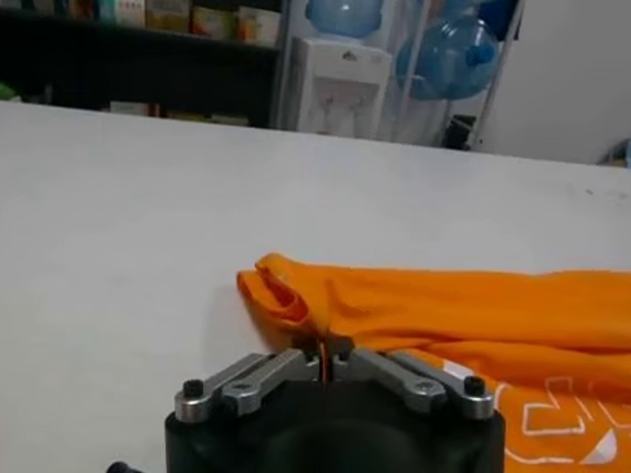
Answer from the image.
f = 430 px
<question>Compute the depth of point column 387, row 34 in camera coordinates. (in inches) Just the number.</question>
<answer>69.0</answer>
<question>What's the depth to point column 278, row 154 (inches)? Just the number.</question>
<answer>20.6</answer>
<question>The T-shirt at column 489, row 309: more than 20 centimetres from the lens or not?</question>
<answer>Yep</answer>
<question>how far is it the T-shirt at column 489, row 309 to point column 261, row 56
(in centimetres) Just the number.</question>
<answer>158.5</answer>
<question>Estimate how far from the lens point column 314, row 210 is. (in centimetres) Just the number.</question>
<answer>39.1</answer>
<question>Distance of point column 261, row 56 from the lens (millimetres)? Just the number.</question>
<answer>1638</answer>
